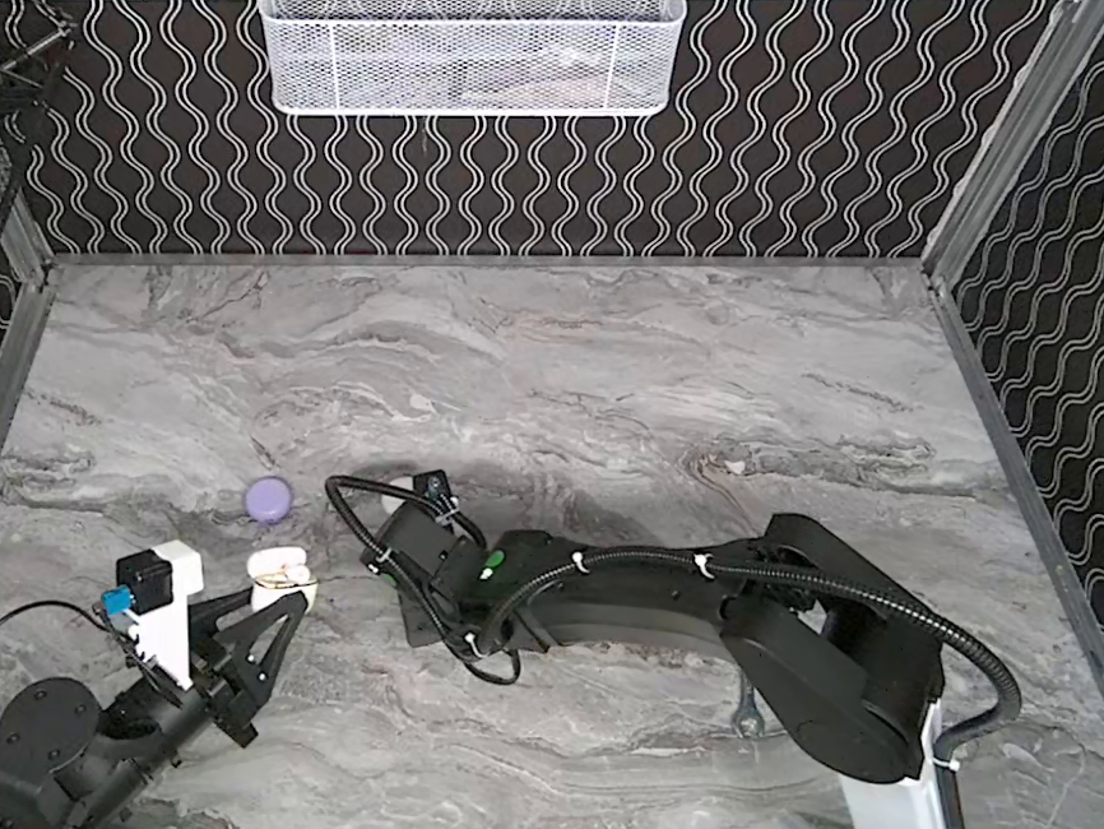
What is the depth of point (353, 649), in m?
0.912
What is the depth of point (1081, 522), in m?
0.993
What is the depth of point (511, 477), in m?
1.035
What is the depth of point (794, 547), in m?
0.531
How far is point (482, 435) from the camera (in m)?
1.067
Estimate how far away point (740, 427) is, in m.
1.074
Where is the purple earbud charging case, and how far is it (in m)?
(269, 500), 1.004 m
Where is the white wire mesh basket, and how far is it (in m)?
(411, 33), 1.038 m
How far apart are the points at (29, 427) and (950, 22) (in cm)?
109.1
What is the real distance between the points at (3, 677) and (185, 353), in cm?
40.6
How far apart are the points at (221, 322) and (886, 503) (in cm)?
78.7
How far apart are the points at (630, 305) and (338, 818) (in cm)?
68.1
